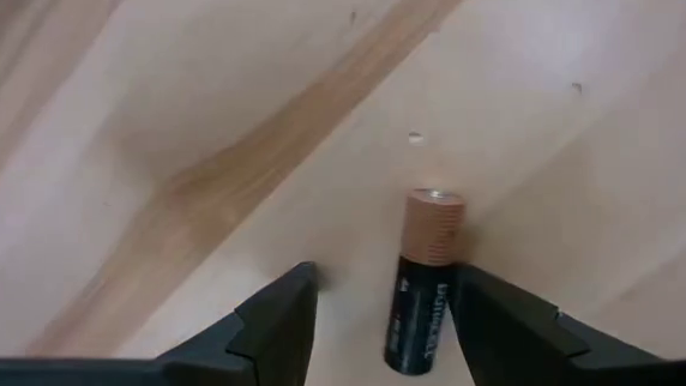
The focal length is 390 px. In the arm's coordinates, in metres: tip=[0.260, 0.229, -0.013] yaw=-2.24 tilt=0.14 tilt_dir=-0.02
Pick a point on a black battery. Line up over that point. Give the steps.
Black battery: pixel (422, 288)
Spot straight below the gripper: (390, 280)
Error right in the image ≈ 0.008 m
Error up in the image ≈ 0.004 m
Image right, in the arm's axes = (cos(yaw), sin(yaw)) = (cos(-2.24), sin(-2.24)) = (-0.620, -0.784)
Image up, in the arm's axes = (-sin(yaw), cos(yaw)) = (0.784, -0.620)
Move = error right * image right + error up * image up = 0.008 * (-0.620, -0.784) + 0.004 * (0.784, -0.620) = (-0.002, -0.009) m
New position = tip + move = (0.260, 0.229) + (-0.002, -0.009) = (0.258, 0.220) m
Length of the move = sqrt((-0.002)^2 + (-0.009)^2) = 0.009 m
Lined up already (within 0.02 m)? 0.009 < 0.02, so yes
